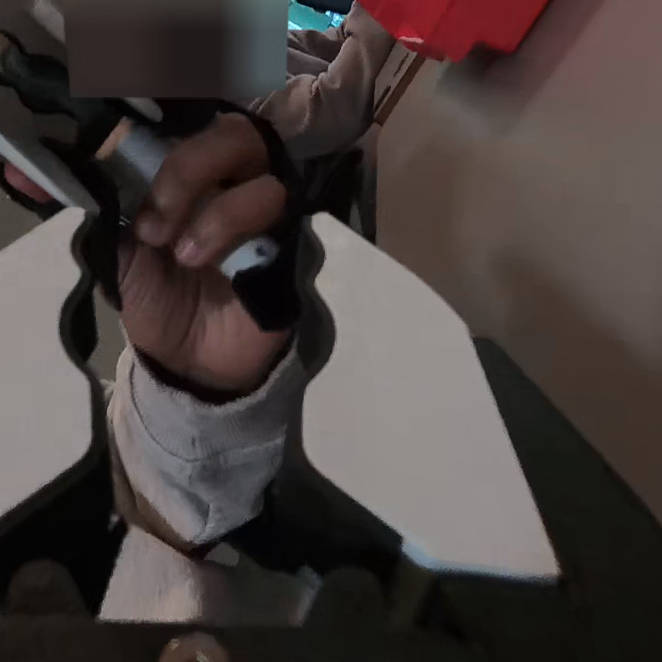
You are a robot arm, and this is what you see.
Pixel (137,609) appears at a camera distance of 31 centimeters.
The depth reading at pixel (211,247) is 20 centimeters.
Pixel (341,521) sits 7 centimeters from the camera.
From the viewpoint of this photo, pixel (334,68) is 98 centimeters away.
